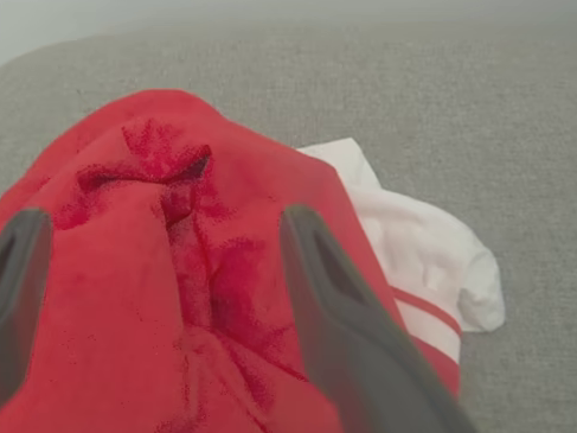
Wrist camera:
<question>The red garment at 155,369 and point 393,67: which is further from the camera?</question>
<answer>That's point 393,67.</answer>
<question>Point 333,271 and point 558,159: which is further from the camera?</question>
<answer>That's point 558,159.</answer>
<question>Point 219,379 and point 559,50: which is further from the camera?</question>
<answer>That's point 559,50.</answer>
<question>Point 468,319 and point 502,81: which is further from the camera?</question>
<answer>That's point 502,81.</answer>
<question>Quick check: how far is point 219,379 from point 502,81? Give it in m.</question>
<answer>It comes to 0.242 m.</answer>
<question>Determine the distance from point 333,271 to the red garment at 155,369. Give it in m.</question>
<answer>My estimate is 0.062 m.</answer>
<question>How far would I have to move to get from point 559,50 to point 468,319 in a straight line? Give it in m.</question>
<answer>Looks like 0.196 m.</answer>
